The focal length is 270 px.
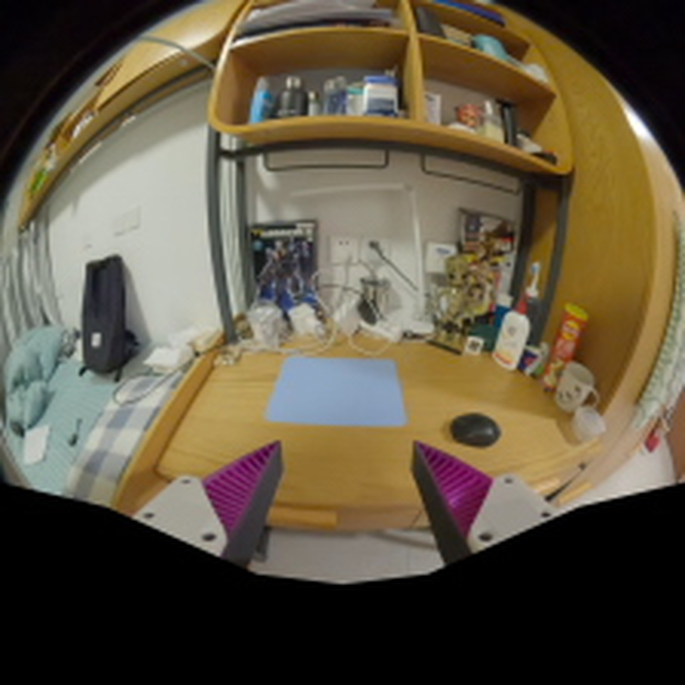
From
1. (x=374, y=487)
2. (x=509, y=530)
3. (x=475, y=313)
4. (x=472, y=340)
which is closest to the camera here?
(x=509, y=530)

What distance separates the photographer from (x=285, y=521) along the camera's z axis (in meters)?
0.325

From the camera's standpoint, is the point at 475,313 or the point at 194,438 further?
the point at 475,313

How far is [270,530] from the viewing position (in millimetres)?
858

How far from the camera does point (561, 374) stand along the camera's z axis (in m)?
0.482

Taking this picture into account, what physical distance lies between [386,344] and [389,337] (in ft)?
0.073

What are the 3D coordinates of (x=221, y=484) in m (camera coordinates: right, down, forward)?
(-0.054, 0.064, 0.097)

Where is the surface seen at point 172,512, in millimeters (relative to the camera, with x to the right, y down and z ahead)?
(-63, 63, 67)

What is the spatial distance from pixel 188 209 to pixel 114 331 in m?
0.564

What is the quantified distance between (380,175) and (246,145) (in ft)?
1.292

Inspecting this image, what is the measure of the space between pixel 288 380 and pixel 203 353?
0.744 ft

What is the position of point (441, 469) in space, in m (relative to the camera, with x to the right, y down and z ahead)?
(0.050, 0.065, 0.118)

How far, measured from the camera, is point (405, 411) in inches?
19.49

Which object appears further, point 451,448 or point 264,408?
point 264,408

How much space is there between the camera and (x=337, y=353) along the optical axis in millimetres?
670

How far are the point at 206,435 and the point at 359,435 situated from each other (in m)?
0.283

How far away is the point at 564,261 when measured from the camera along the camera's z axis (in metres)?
0.510

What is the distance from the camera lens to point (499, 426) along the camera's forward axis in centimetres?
44.0

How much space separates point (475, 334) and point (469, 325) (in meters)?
0.076

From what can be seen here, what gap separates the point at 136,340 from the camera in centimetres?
93.3

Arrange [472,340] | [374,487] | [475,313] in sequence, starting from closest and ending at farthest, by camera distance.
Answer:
1. [374,487]
2. [472,340]
3. [475,313]

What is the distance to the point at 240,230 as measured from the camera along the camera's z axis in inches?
27.25

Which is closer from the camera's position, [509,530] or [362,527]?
[509,530]
